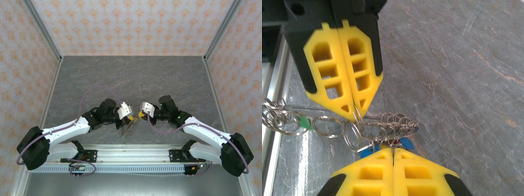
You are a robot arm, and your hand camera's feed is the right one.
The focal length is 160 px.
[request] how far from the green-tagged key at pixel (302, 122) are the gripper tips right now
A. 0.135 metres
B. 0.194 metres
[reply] B.
